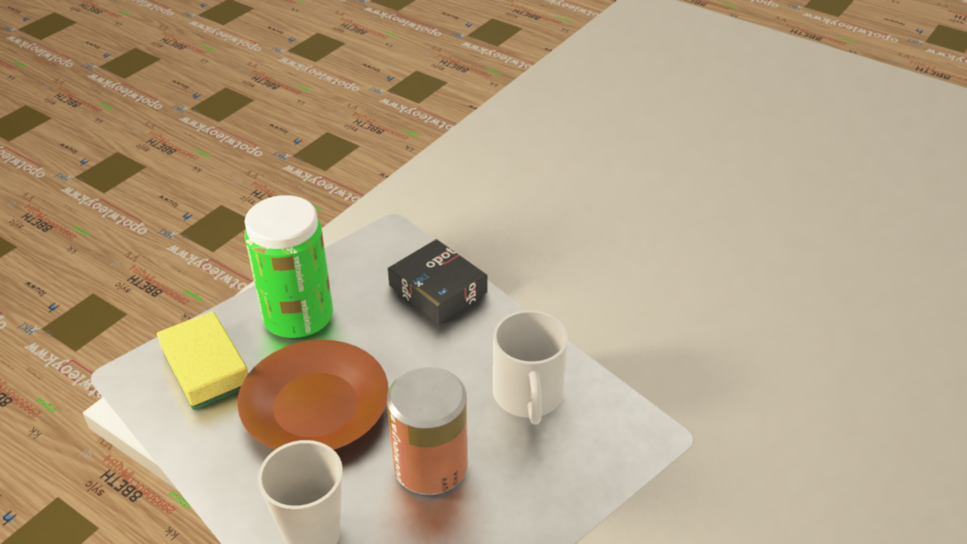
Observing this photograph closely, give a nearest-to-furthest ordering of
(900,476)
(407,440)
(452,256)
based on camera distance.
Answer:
(407,440)
(900,476)
(452,256)

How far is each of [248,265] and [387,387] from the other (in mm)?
1389

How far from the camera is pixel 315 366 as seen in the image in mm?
1091

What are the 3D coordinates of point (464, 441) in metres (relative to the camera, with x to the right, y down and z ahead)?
(-0.018, 0.161, 0.953)

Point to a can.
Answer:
[428,430]

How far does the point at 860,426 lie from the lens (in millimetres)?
1040

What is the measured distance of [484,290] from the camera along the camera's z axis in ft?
3.88

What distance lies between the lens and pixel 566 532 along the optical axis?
0.94 metres

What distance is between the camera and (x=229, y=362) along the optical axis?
3.490 ft

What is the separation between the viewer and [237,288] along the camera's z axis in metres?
2.30

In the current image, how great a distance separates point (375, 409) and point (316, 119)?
1.90 meters

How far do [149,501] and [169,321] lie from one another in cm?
47.9

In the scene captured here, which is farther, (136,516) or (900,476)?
(136,516)

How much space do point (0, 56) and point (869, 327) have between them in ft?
9.24

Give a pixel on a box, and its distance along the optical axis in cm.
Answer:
[437,280], 116.0 cm

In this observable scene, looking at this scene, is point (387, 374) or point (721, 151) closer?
point (387, 374)

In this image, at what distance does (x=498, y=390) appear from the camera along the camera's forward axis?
1047mm

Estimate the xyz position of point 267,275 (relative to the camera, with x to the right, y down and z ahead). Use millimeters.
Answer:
(-230, 4, 1066)

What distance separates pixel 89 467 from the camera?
6.319 feet
